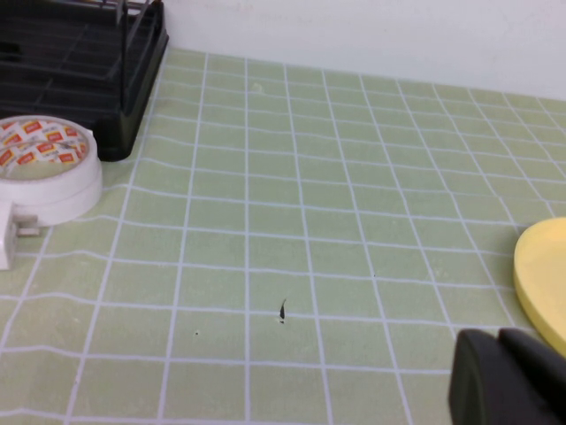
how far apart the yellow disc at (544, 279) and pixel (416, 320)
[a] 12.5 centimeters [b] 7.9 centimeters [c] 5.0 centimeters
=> a
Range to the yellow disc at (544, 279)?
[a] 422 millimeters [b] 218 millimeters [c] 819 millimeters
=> a
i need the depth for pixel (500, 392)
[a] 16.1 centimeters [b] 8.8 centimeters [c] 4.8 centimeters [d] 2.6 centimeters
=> b
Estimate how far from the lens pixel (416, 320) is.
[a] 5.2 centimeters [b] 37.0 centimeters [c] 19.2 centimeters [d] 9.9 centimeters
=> b
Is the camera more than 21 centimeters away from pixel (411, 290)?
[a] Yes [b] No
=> a
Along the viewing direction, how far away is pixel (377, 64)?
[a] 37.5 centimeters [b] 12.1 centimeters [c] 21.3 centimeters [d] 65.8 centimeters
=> d
